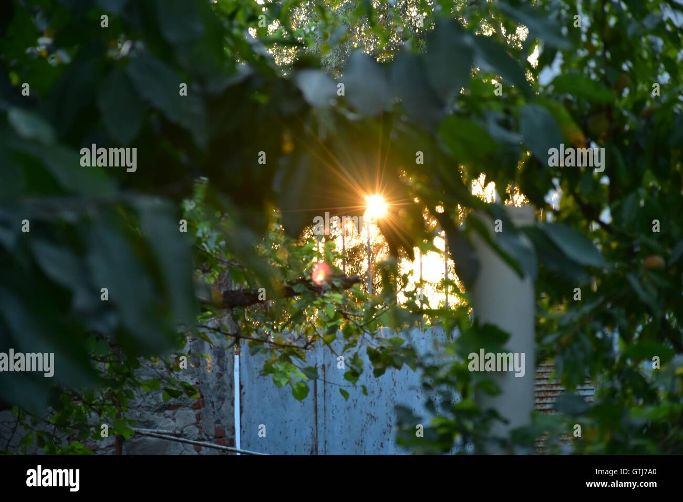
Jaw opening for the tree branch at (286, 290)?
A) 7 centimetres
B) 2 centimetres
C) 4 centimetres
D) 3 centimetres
C

